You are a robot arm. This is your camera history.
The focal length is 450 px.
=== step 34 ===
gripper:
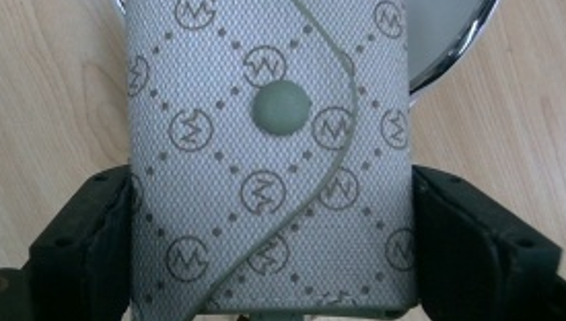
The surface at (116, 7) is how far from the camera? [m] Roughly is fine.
0.20
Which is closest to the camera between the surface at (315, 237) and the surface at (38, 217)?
surface at (315, 237)
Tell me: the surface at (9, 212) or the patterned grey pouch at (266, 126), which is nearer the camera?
patterned grey pouch at (266, 126)
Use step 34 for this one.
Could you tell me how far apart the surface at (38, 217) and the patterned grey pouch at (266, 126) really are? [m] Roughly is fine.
0.15
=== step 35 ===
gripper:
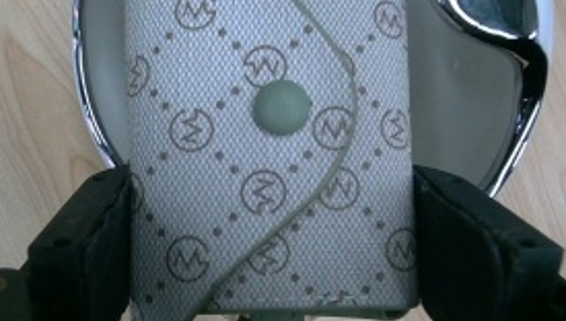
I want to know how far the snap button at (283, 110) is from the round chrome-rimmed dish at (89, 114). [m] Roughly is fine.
0.07
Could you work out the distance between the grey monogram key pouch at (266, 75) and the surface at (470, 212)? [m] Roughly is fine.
0.04
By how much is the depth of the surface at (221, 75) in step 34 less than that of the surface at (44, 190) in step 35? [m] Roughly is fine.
0.10
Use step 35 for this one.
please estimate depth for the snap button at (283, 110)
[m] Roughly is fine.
0.08
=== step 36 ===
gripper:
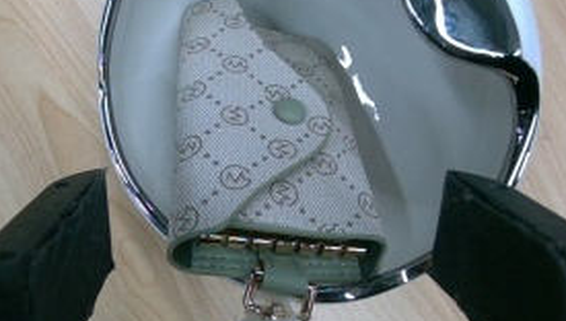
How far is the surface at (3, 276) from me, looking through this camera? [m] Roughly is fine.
0.06
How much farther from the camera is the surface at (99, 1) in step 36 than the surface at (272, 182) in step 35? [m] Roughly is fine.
0.12
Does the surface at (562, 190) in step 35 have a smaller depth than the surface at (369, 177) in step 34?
nope
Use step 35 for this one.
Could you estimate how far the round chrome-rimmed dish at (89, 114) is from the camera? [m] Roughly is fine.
0.12
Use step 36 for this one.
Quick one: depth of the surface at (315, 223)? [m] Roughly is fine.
0.12
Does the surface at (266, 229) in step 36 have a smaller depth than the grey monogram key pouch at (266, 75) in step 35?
nope
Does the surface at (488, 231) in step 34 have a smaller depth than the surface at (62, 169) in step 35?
yep
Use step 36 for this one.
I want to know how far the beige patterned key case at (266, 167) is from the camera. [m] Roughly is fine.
0.12
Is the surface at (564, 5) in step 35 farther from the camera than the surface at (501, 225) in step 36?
yep
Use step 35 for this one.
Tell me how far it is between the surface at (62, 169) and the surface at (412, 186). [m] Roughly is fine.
0.15
